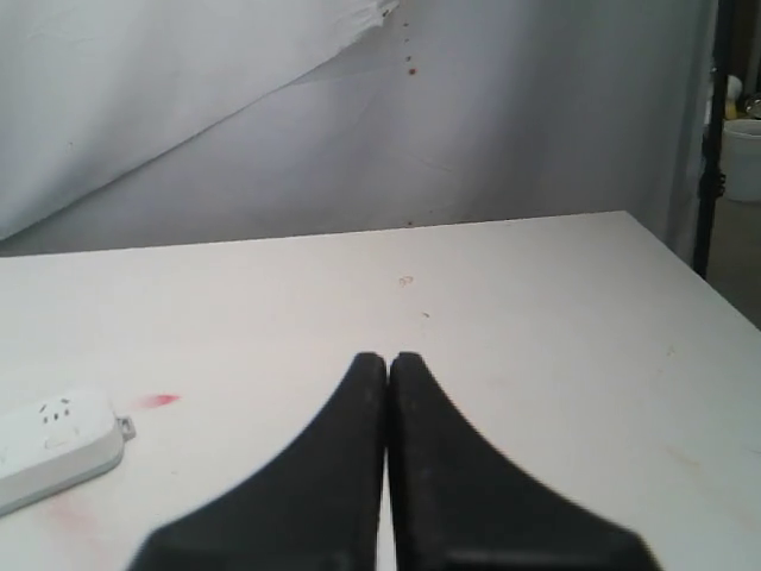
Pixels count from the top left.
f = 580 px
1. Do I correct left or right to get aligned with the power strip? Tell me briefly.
Easy: left.
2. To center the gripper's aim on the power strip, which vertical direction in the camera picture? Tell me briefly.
In the picture, down.
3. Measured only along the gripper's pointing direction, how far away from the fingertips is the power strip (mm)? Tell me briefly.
Roughly 201 millimeters.
